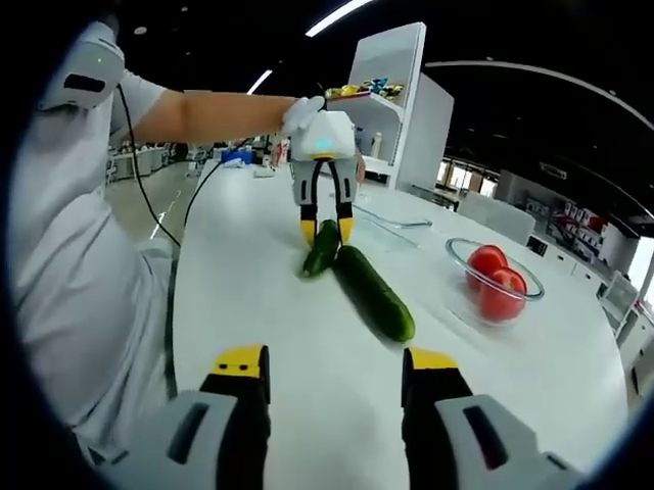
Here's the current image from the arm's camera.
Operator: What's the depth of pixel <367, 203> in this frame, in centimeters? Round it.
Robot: It's roughly 71 centimeters from the lens.
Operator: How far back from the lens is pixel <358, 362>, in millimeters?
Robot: Estimated at 153 millimeters.
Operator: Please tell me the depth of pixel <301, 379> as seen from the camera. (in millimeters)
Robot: Roughly 130 millimeters from the viewpoint.
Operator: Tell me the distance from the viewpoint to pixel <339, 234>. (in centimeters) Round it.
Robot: Depth: 31 centimeters.
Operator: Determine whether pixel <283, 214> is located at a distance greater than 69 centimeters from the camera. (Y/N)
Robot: N
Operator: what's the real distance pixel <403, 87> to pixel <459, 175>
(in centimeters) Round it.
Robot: Around 495 centimeters.
